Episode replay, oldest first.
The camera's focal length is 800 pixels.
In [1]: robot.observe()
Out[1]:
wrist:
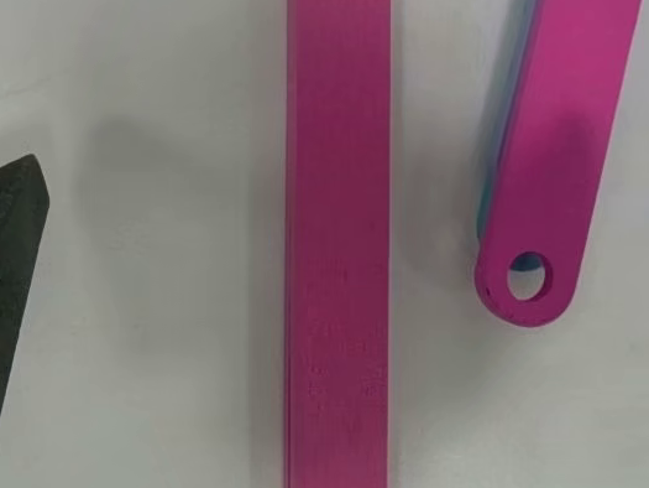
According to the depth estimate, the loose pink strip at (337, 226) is 144 mm from the camera.
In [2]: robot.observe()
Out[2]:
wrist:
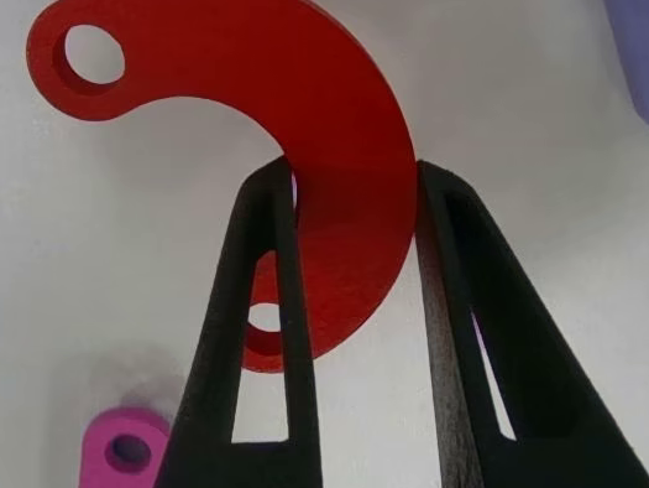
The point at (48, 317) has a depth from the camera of 167 mm.
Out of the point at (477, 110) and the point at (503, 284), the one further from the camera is the point at (477, 110).
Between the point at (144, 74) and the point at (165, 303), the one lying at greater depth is the point at (165, 303).
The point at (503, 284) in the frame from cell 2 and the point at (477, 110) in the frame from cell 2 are 59 mm apart.
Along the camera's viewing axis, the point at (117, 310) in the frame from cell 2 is 166 mm out.
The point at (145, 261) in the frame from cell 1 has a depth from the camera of 141 mm.
